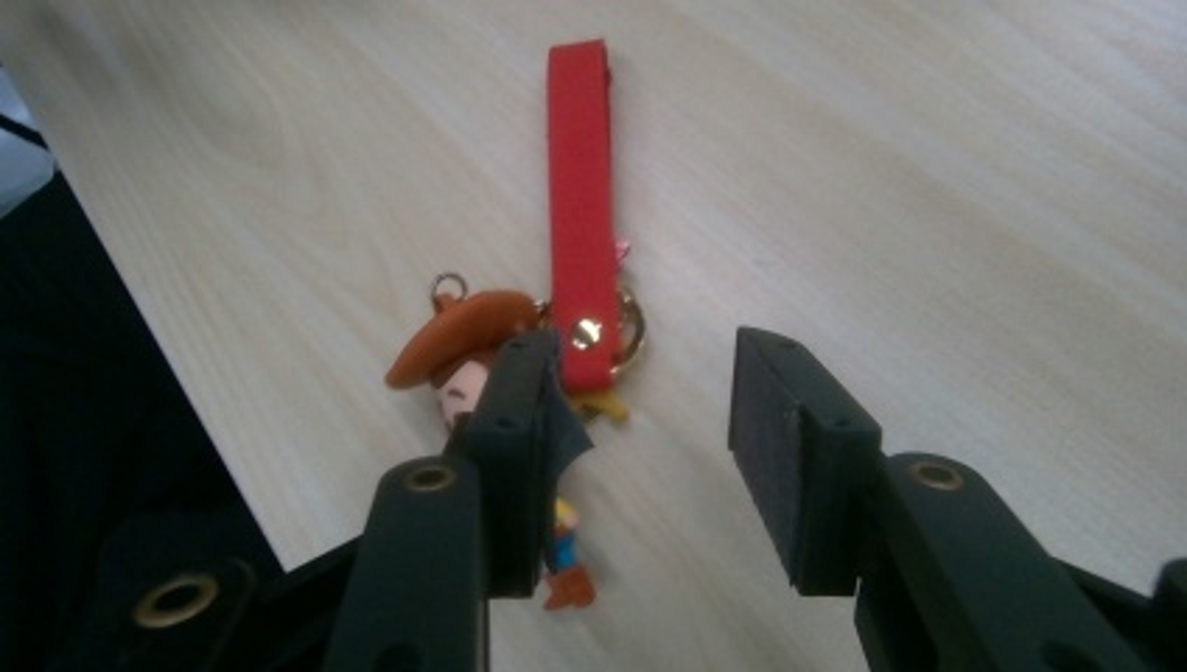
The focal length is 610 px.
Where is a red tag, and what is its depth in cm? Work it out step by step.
Position in the image: (583, 256)
Endpoints: (553, 216), (612, 215)
Size in pixels = √((612 - 553)² + (216 - 215)²) = 59 px
Real size ≈ 1.5 cm
Depth = focal length × real size / size in pixels = 610 × 1.5 / 59 = 15.5 cm
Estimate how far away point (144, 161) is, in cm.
21.4
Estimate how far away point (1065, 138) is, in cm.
15.4
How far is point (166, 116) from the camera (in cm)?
22.0
